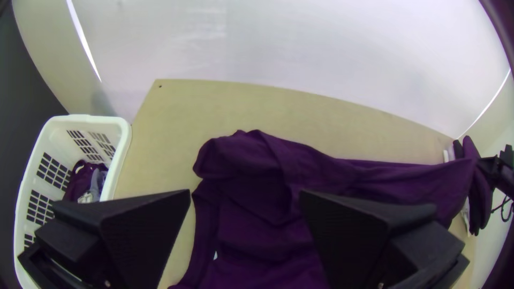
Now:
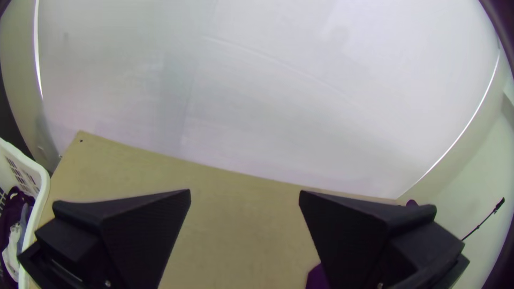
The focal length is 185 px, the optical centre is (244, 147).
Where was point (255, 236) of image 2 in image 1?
[345, 149]
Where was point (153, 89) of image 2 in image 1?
[226, 31]
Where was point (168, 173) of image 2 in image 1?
[258, 98]
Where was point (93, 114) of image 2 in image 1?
[161, 69]
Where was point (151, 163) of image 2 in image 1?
[240, 92]
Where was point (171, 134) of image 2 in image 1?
[247, 72]
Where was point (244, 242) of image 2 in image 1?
[337, 154]
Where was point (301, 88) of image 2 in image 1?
[361, 19]
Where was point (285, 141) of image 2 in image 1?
[353, 69]
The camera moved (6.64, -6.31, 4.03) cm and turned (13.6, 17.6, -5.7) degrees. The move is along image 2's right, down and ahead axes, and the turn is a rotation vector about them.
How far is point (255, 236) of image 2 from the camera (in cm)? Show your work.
In image 1: (345, 149)
Lens distortion: too large to triangulate
Depth ≈ 30.7 cm
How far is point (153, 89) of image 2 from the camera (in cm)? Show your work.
In image 1: (226, 31)
Lens distortion: too large to triangulate
Depth ≈ 38.0 cm
